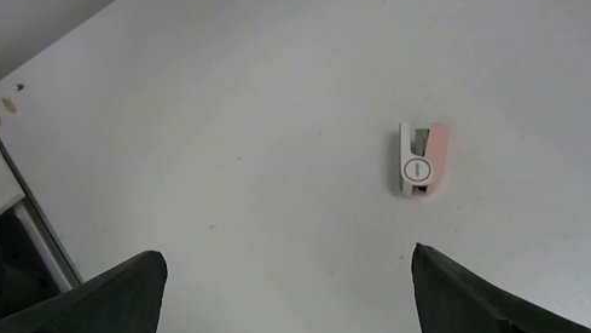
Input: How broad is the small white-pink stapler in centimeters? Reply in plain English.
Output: I'd say 4 cm.
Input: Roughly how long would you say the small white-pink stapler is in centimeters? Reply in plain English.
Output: It's 6 cm long.
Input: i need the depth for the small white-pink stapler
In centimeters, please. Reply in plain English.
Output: Approximately 39 cm.
